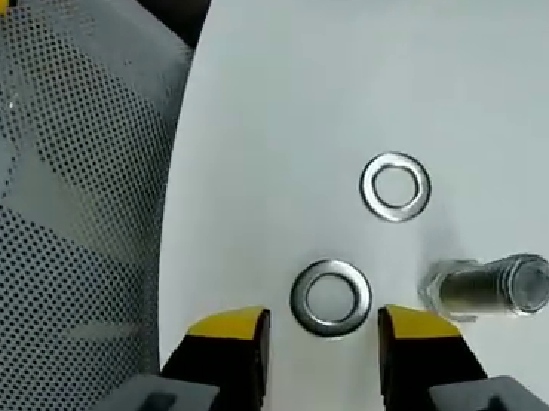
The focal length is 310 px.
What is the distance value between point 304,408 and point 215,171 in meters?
0.130

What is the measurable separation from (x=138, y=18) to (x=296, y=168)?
144 mm

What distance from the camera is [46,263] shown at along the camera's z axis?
0.431 feet

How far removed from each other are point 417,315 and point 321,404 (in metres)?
0.070

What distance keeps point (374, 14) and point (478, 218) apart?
158mm

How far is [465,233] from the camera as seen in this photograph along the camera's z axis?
0.135 meters

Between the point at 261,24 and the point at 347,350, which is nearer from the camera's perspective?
the point at 347,350

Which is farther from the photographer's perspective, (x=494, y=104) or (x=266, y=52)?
(x=266, y=52)

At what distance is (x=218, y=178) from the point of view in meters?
0.166

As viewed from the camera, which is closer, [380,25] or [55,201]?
[55,201]

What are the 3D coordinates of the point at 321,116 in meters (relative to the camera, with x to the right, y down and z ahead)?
(0.026, -0.049, 0.167)

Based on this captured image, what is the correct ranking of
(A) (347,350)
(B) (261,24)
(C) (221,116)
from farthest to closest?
(B) (261,24)
(C) (221,116)
(A) (347,350)

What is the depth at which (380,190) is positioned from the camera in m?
0.149

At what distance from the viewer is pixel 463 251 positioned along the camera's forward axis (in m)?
0.133

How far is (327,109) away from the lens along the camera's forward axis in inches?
6.61

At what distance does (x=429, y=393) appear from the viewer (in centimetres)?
5.7

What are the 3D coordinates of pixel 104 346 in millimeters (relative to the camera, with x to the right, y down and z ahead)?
(-101, 84, 151)

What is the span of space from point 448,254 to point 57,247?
0.200m

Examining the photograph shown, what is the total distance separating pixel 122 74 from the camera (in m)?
0.169

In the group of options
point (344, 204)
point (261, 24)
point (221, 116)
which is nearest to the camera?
point (344, 204)

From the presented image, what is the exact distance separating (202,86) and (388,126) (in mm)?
118

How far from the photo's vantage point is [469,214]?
0.449 feet

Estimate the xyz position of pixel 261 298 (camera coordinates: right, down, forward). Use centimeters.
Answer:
(-0.7, 4.4, 14.4)
